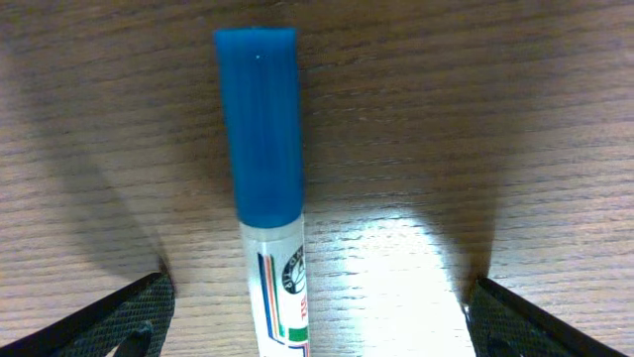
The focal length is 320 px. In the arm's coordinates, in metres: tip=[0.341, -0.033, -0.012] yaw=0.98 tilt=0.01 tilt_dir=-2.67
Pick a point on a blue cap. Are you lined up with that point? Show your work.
Blue cap: at (263, 134)
Where the gripper would land: (316, 292)
Gap right in the picture ≈ -0.010 m
Gap up in the picture ≈ 0.053 m
Picture right, in the arm's axes = (cos(yaw), sin(yaw)) = (cos(0.98), sin(0.98)) = (0.557, 0.830)
Picture up, in the arm's axes = (-sin(yaw), cos(yaw)) = (-0.830, 0.557)
Move = gap right * picture right + gap up * picture up = -0.010 * (0.557, 0.830) + 0.053 * (-0.830, 0.557) = (-0.050, 0.021) m
Goal = tip + move = (0.341, -0.033) + (-0.050, 0.021) = (0.291, -0.012) m
Distance to move = sqrt((-0.050)^2 + 0.021^2) = 0.054 m
Lined up (within 0.02 m)? 0.054 >= 0.02, so no
